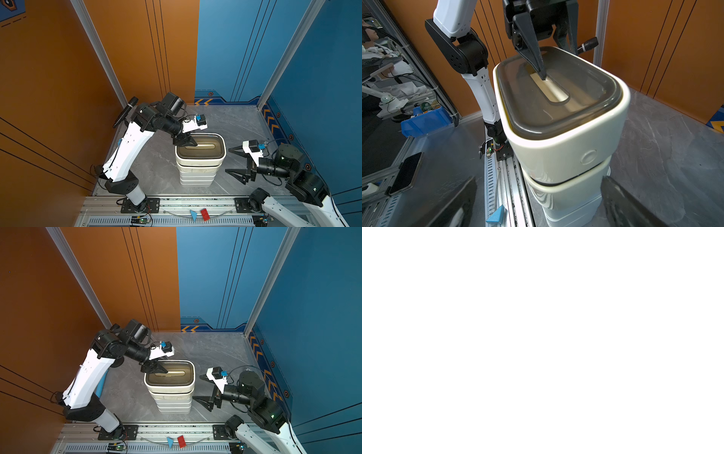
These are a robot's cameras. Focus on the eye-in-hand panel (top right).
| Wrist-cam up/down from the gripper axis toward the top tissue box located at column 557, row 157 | up |
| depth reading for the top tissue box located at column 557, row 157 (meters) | 0.093 |
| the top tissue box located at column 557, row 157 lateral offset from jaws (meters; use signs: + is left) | -0.013 |
